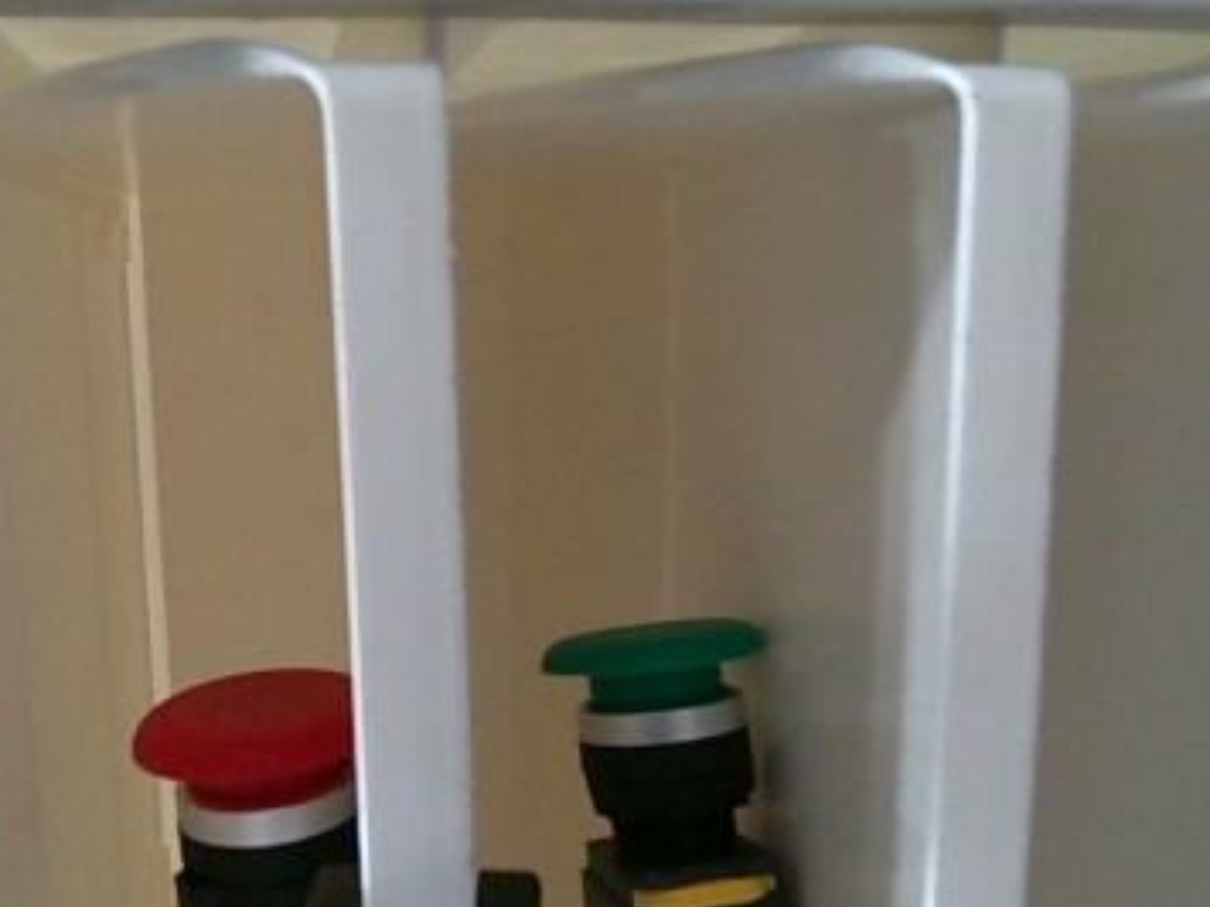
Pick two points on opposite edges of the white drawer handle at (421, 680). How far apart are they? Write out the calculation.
Real size: about 1.2 cm
Edge pixels: (354, 685), (470, 678)
Size in the image = sqrt((470 - 354)^2 + (685 - 678)^2) = 116 px
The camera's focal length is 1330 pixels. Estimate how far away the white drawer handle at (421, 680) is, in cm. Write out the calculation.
Distance = focal length * real size / size in the image = 1330 * 1.2 / 116 = 13.8 cm
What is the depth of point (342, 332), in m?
0.13
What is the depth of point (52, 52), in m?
0.14
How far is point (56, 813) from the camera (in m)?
0.23
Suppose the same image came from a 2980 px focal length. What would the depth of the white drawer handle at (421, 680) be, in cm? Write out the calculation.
Distance = focal length * real size / size in the image = 2980 * 1.2 / 116 = 30.8 cm
